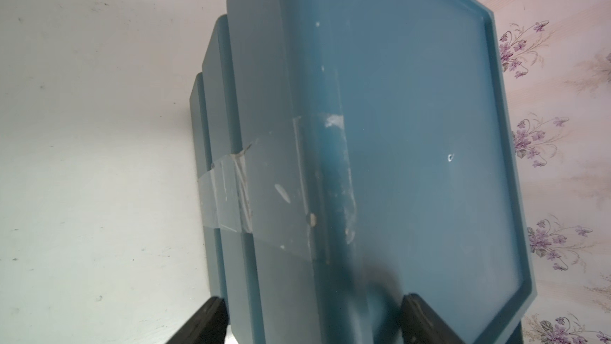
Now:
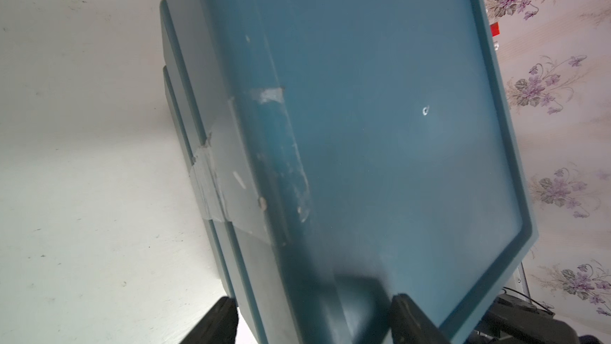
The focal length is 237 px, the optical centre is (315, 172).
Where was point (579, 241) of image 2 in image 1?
[558, 293]
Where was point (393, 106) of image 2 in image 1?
[415, 154]
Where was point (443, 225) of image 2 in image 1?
[451, 276]
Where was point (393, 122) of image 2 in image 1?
[414, 170]
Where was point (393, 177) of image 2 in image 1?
[411, 225]
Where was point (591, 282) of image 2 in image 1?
[568, 336]
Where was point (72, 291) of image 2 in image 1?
[40, 302]
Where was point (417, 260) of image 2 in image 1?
hidden
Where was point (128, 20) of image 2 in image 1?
[147, 27]
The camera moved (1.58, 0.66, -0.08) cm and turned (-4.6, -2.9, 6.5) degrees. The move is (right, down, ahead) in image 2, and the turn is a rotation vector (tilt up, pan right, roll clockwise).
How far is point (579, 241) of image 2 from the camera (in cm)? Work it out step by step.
In image 1: (558, 293)
Lens distortion: small, but non-square pixels can throw off triangulation
Depth: about 57.7 cm
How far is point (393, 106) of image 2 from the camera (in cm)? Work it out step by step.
In image 1: (415, 154)
Lens distortion: small
With the camera's turn undone = (415, 154) rotated by (4.6, 2.9, -6.5) degrees = (427, 122)
Parallax in x = 427 - 393 = 34 px
Pixels from centre = 427 - 315 = 112 px
Depth = (focal length * move right - pixels from centre * move ahead) / parallax = (237 * 1.58 - 112 * (-0.08)) / 34 = (374.46 - (-8.96)) / 34 = 383.42 / 34 = 11.3 cm
